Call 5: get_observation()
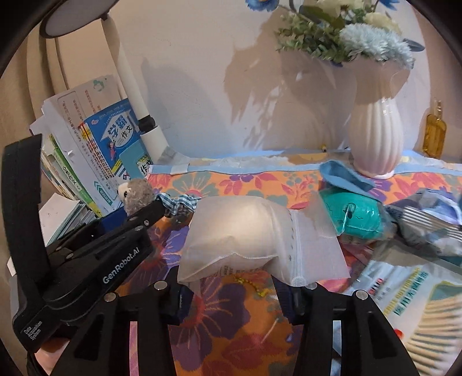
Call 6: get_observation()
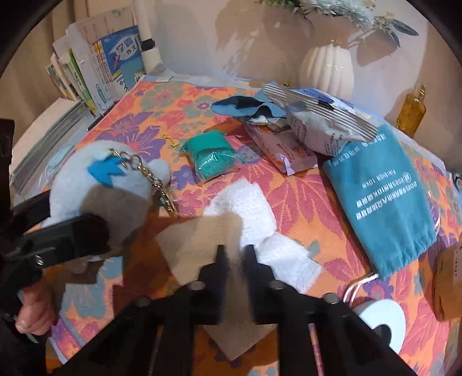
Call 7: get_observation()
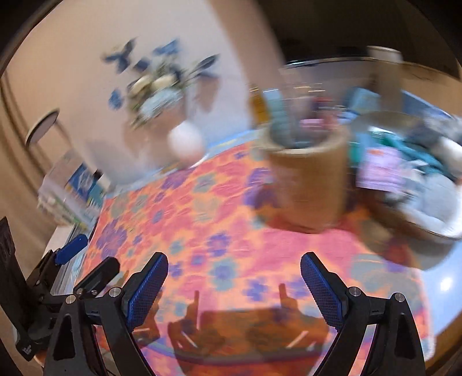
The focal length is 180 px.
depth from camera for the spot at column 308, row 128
14.1 centimeters

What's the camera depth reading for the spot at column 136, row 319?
6.0 centimeters

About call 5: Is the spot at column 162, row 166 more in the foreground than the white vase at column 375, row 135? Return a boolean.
false

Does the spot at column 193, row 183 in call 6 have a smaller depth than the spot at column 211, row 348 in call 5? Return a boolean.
false

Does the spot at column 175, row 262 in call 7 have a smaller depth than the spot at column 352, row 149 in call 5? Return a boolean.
false

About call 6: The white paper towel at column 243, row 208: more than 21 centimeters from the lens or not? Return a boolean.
false

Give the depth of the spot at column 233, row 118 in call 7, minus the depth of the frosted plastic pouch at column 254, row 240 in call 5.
38.9 centimeters

